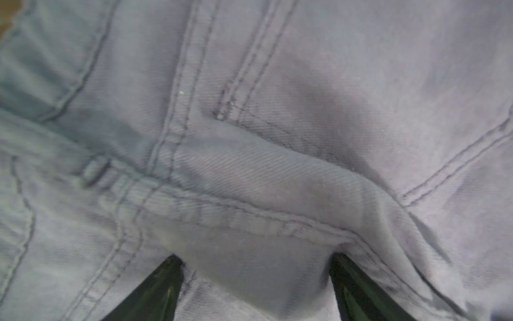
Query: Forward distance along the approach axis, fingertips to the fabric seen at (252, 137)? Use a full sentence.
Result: The gripper's remaining advance to be level with the fabric seen at (252, 137) is 0.017 metres.
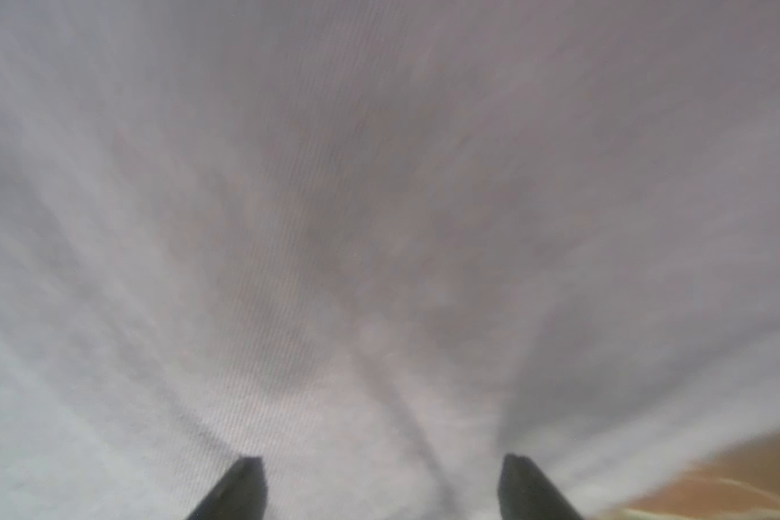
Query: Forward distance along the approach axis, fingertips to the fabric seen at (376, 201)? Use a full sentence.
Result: The gripper's remaining advance to be level with the fabric seen at (376, 201) is 0.034 metres.
